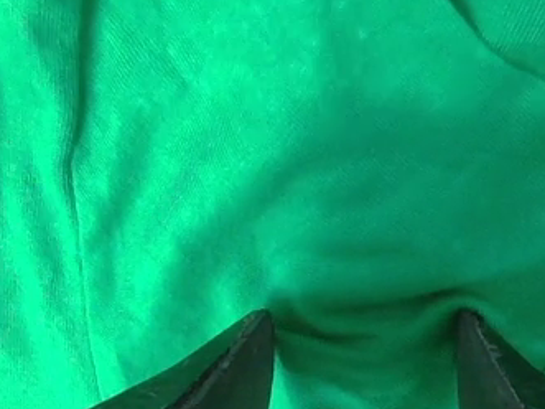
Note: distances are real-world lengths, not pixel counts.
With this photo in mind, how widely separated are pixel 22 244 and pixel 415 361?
0.308 ft

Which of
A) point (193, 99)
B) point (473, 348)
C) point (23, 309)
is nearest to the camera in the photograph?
point (473, 348)

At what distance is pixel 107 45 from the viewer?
0.452ft

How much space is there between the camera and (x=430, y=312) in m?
0.14

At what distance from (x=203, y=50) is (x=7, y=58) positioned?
0.134 ft

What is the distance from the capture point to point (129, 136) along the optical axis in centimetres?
14.2

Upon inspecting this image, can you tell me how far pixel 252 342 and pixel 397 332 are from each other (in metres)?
0.03

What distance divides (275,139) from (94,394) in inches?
3.26

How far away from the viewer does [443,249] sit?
0.13 m

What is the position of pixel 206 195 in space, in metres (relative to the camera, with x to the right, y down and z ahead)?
(-0.013, -0.002, 0.141)

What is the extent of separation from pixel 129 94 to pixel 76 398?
0.08 meters

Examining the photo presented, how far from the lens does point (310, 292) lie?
13.8 centimetres

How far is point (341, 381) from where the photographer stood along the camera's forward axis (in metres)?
0.15

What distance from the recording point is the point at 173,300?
152 mm

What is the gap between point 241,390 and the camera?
11.6 centimetres

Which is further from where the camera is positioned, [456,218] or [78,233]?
[78,233]

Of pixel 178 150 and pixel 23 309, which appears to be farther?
pixel 23 309

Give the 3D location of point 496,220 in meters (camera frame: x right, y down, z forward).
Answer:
(0.045, 0.003, 0.125)

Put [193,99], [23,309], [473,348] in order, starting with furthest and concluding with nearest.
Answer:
[23,309] → [193,99] → [473,348]

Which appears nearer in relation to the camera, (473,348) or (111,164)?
(473,348)

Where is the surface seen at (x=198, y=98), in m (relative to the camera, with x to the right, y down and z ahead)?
(-0.014, -0.021, 0.137)

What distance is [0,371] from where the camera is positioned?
6.82 inches
